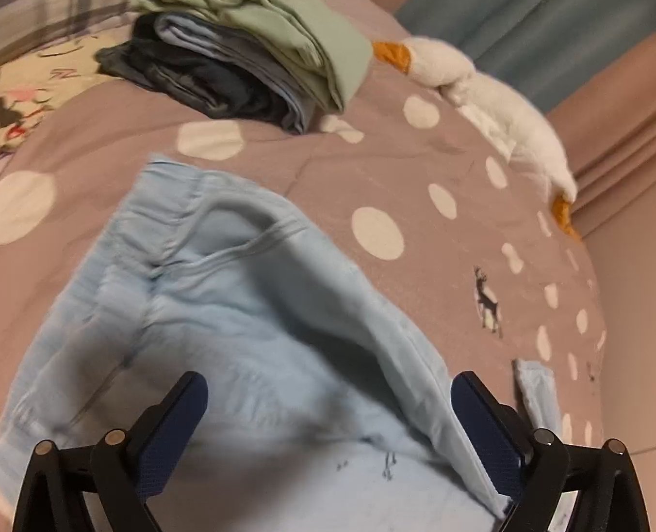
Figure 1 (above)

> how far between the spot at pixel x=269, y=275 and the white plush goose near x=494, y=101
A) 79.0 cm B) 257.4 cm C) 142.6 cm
A
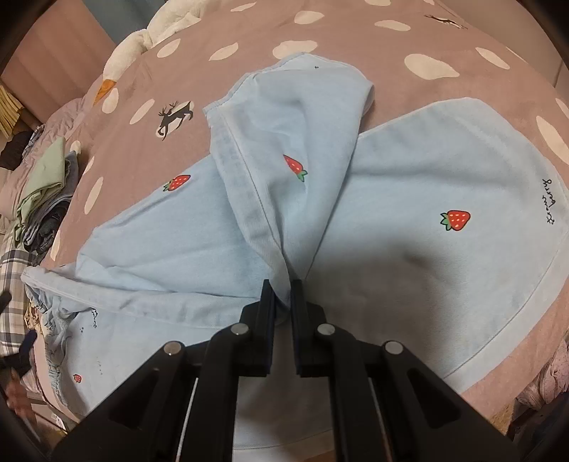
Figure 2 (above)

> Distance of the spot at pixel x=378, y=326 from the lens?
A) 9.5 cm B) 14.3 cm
A
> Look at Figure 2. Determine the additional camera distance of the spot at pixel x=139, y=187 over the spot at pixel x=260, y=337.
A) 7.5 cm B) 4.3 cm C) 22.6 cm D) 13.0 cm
D
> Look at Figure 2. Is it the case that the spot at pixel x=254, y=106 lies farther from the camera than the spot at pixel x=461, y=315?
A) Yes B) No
A
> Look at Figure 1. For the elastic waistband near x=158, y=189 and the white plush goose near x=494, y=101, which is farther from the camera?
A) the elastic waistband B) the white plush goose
B
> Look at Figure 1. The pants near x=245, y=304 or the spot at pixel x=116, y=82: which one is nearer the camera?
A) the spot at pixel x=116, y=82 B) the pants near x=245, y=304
B
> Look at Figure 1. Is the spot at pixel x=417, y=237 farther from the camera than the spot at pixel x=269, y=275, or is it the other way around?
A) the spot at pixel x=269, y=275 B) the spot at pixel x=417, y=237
B
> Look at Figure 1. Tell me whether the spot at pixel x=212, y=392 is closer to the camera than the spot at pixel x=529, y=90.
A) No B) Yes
B
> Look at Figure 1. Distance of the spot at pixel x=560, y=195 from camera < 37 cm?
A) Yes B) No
B
